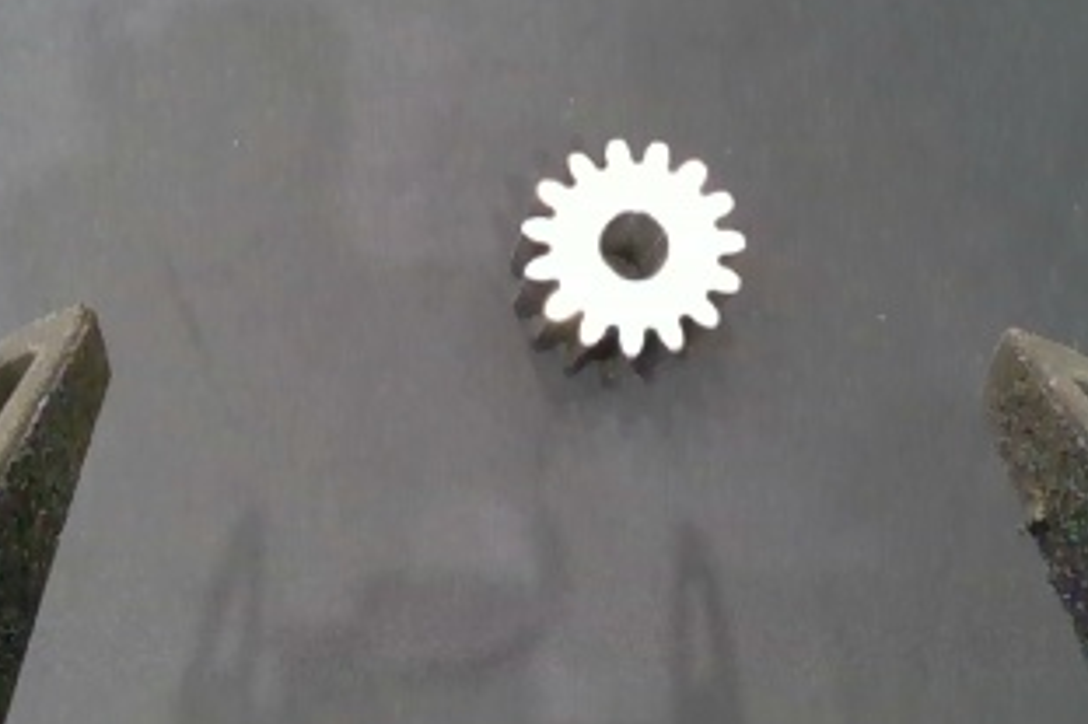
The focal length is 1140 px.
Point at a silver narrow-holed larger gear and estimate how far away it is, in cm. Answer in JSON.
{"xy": [627, 239], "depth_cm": 26.6}
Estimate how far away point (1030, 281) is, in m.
0.286
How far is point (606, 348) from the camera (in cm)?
26.5
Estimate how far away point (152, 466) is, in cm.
26.8
